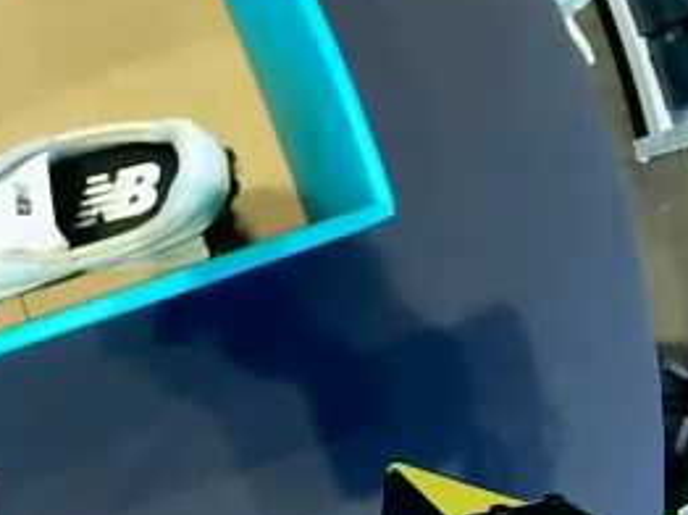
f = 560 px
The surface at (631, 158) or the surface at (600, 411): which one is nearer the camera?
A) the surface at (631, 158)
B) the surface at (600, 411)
B
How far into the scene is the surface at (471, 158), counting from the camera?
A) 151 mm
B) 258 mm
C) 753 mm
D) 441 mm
D
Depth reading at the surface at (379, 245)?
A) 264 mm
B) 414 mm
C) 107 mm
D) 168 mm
B
